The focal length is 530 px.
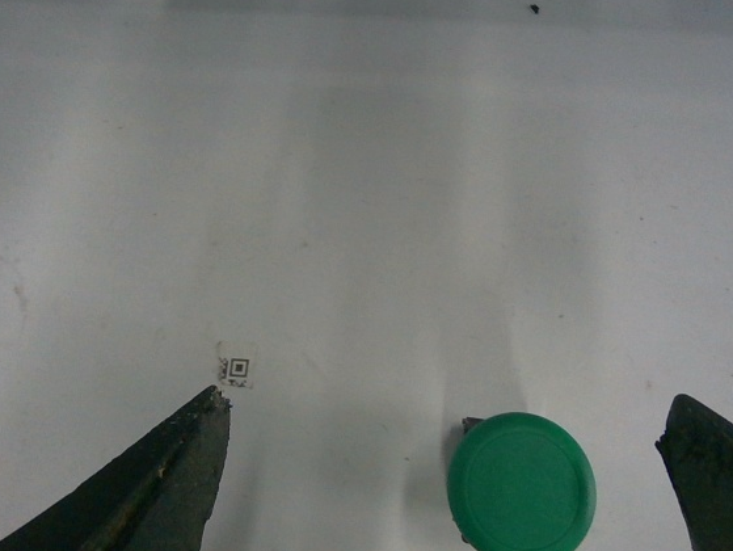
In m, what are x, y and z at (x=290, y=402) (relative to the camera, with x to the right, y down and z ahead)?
(-0.032, 0.054, 0.224)

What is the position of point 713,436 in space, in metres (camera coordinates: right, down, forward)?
(0.056, 0.026, 0.081)

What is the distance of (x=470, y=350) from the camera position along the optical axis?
22.2 cm

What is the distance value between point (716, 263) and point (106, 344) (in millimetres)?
275

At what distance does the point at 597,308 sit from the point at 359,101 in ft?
0.51

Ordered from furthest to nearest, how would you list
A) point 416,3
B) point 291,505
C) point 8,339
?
point 416,3 > point 8,339 > point 291,505

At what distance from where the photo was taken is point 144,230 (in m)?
0.26

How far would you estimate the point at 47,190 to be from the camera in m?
0.28

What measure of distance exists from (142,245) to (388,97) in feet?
0.47

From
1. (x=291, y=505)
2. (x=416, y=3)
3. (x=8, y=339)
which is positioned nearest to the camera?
(x=291, y=505)

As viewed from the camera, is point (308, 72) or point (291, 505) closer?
point (291, 505)

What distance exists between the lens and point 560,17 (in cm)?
27.7

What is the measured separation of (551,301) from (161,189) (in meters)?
0.19

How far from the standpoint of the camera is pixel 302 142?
268 mm

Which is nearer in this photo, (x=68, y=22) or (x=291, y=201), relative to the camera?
(x=291, y=201)

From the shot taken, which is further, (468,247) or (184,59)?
(184,59)

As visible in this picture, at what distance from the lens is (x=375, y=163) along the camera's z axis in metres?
0.26

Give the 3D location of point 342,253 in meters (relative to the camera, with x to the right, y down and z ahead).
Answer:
(-0.011, -0.010, 0.244)

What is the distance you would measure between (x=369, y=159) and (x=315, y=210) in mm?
37

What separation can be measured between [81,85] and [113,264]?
11.1 cm

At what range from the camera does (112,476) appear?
0.247 ft

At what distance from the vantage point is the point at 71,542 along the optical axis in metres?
0.06

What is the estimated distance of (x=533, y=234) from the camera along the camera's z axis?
237mm
